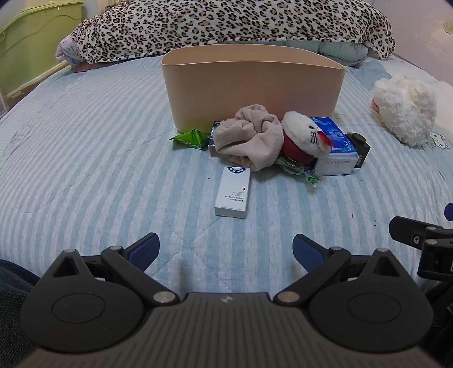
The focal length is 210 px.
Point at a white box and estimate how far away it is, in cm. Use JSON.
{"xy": [233, 188], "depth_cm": 22.4}
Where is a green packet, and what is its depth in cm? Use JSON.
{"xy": [194, 138], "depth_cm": 28.8}
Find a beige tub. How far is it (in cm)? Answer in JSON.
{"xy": [211, 81], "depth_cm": 25.1}
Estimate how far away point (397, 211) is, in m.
0.216
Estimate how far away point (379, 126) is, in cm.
35.2
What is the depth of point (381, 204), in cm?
22.5
